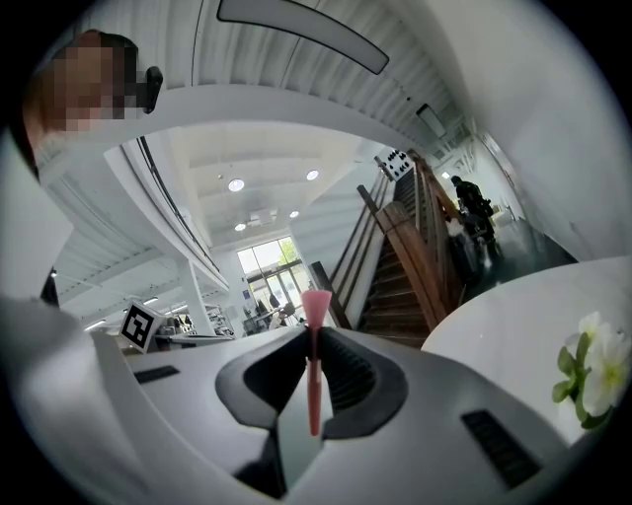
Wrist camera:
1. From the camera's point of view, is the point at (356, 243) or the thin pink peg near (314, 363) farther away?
the point at (356, 243)
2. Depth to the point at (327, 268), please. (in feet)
7.4 feet
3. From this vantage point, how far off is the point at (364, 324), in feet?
6.7 feet
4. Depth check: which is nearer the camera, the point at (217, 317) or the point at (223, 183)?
the point at (217, 317)
